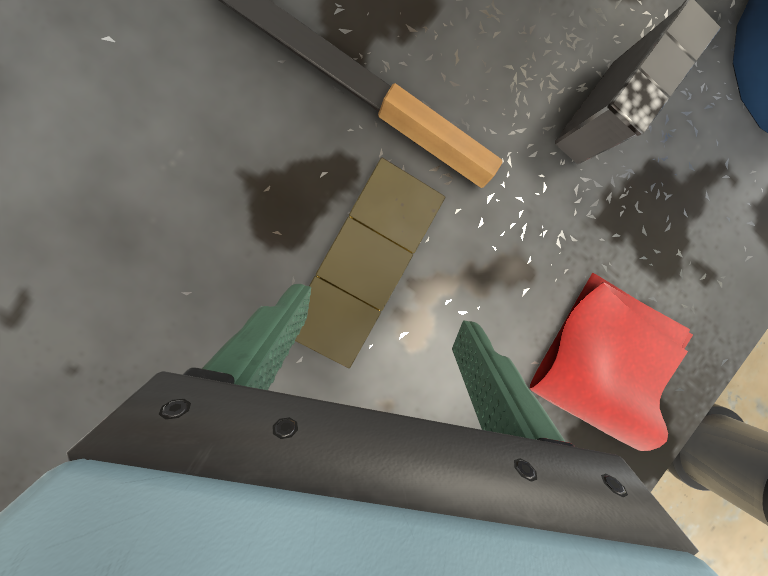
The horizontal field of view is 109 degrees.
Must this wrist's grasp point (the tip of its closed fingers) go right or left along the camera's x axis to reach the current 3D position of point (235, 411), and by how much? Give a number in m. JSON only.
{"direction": "left", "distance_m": 0.030}

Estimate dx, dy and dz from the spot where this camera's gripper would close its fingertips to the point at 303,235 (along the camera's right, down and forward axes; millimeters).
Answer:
(-65, -59, 70)

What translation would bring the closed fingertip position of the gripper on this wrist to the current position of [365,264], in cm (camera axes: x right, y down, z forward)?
(-1.5, -3.6, 6.8)

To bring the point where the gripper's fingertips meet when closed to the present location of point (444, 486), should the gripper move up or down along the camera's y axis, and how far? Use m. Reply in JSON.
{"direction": "down", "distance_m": 0.019}

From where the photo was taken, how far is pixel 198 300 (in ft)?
0.713

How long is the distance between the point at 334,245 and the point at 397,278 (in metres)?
0.056

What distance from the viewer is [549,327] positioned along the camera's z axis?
0.246 metres

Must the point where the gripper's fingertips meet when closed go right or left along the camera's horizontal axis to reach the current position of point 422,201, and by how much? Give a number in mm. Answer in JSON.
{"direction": "right", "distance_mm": 31}

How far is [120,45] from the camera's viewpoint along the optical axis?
7.99 inches

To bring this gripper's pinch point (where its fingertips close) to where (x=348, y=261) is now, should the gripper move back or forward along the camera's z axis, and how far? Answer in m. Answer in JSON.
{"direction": "forward", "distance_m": 0.067}

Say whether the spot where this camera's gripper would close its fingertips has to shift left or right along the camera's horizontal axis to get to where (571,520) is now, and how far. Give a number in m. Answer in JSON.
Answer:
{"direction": "right", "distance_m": 0.034}

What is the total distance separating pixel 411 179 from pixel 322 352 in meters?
0.155

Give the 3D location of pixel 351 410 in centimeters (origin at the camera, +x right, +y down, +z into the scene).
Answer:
(-0.7, 2.7, 6.1)

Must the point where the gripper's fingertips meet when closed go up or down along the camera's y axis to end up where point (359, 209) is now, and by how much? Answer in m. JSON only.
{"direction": "up", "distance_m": 0.079}

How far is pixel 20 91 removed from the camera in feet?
0.651

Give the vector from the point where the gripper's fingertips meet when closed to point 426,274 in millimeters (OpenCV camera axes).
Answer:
(36, -29, 82)

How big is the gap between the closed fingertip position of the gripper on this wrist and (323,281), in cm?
8.4

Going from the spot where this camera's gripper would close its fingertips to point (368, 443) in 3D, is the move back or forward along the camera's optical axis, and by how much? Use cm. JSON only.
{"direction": "back", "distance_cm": 9.7}

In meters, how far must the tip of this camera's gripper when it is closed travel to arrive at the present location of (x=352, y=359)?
0.086

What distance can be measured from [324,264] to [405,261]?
65 millimetres
